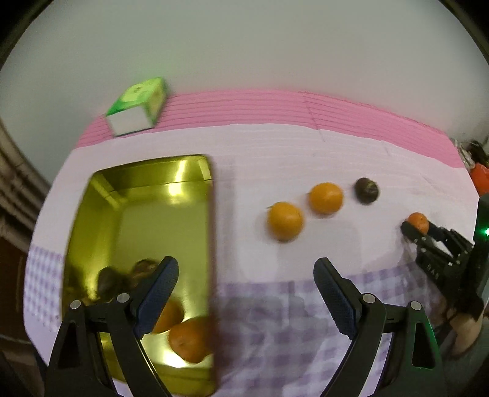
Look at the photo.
**Question:** If you moved each item into the custom-cut foam slot meant for the other, which would refuse to go in, the smooth round orange located at 286,221 or the tissue box located at 136,109?
**Answer:** the tissue box

**Question:** Sweeping a vertical line from the image's left edge toward its right, would it reach the dark fruit located at 367,191 before the smooth round orange located at 286,221?
**Answer:** no

**Question:** Which way, right or left in the camera view, would the smooth round orange located at 286,221 need to slide to close the horizontal gap with the dark fruit located at 367,191?
**Answer:** right

**Question:** Which would hide a larger part of the camera image when carried close to the lens, the dark fruit located at 367,191 or the tissue box located at 136,109?
**Answer:** the tissue box

